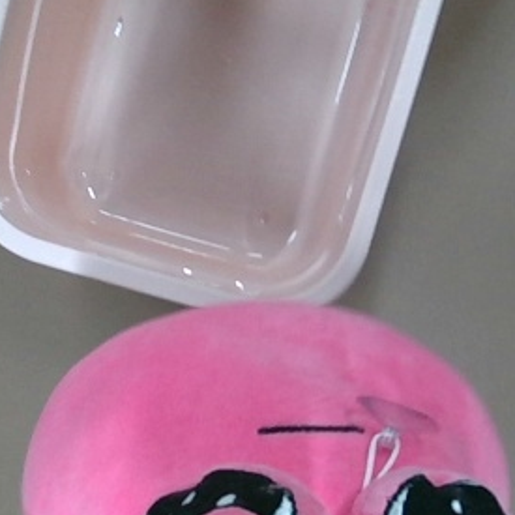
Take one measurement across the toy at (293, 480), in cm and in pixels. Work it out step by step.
Actual size ≈ 14.1 cm
Edge pixels: (29, 450), (507, 505)
Size in the image = sqrt((507 - 29)^2 + (505 - 450)^2) = 481 px
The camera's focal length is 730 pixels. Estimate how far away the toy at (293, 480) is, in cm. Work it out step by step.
Depth = focal length * actual size / size in the image = 730 * 14.1 / 481 = 21.4 cm
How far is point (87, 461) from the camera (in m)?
0.212
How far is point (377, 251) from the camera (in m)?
0.549
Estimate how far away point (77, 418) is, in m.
0.220
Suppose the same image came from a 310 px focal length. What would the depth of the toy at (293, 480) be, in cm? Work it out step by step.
Depth = focal length * actual size / size in the image = 310 * 14.1 / 481 = 9.1 cm
